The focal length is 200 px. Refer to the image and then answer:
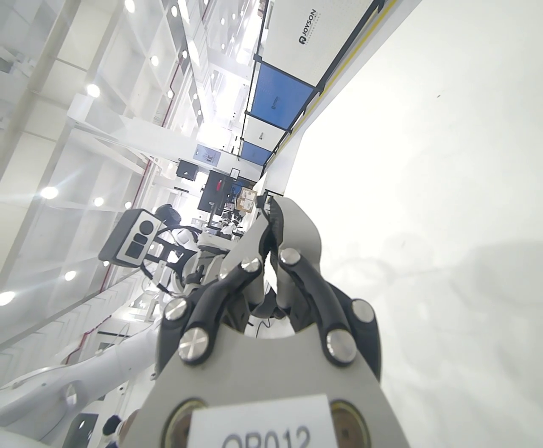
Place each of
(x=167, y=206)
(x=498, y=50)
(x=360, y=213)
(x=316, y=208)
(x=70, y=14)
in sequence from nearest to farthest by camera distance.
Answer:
1. (x=498, y=50)
2. (x=360, y=213)
3. (x=316, y=208)
4. (x=167, y=206)
5. (x=70, y=14)

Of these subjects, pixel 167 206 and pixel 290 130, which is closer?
pixel 167 206

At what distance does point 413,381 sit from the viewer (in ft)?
0.52

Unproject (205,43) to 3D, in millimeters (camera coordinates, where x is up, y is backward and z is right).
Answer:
(5337, -5979, -2206)

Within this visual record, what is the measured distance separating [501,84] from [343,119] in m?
0.30

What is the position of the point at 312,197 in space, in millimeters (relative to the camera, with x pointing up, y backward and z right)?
(40, -485, 95)

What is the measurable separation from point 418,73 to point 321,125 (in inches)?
13.20

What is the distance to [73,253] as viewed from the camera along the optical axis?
206.17 inches

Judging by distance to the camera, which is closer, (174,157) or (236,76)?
(174,157)

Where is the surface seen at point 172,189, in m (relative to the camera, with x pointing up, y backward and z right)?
(0.871, -6.926, -3.753)

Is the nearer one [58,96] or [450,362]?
[450,362]

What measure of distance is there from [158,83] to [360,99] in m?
7.49

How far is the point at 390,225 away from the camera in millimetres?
235

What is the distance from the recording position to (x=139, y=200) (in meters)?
6.69

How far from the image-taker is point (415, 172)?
0.23 metres

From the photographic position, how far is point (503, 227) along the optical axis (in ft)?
0.45

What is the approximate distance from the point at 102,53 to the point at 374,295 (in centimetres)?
611.9

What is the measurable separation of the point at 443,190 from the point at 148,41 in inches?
289.12

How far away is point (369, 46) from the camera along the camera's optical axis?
69.96 inches

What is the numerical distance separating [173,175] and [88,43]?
375.0cm

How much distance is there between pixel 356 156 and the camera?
1.162 ft

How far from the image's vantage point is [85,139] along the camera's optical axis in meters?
4.58

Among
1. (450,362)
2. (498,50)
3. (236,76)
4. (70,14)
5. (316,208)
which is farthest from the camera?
(236,76)
